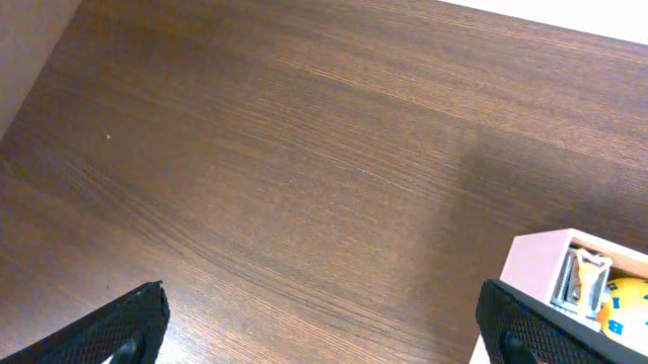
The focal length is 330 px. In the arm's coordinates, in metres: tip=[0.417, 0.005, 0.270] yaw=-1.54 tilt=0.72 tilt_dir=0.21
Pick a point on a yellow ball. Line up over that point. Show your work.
Yellow ball: at (622, 317)
Going straight down, the gripper lands at: (360, 274)
Gap right in the picture ≈ 0.217 m
Gap up in the picture ≈ -0.031 m
Picture right, in the arm's axes = (cos(yaw), sin(yaw)) = (cos(-1.54), sin(-1.54)) = (0.031, -1.000)
Picture up, in the arm's axes = (-sin(yaw), cos(yaw)) = (1.000, 0.031)
Move = gap right × picture right + gap up × picture up = 0.217 × (0.031, -1.000) + (-0.031) × (1.000, 0.031) = (-0.024, -0.218) m
Goal = tip + move = (0.417, 0.005) + (-0.024, -0.218) = (0.393, -0.213) m
Length of the move = √((-0.024)² + (-0.218)²) = 0.219 m
Lined up already (within 0.02 m)? 0.219 ≥ 0.02, so no
